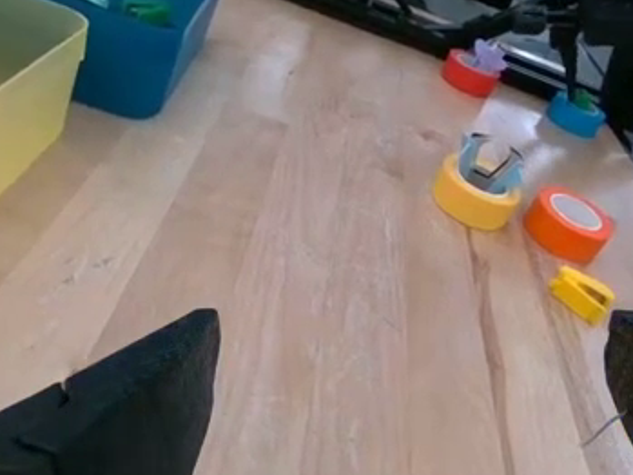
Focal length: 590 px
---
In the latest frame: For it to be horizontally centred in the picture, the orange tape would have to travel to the left.
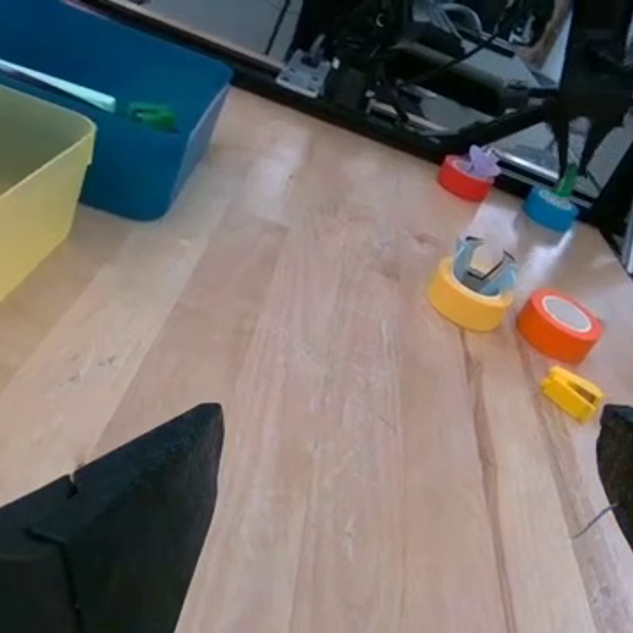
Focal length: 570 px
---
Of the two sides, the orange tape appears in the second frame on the right.
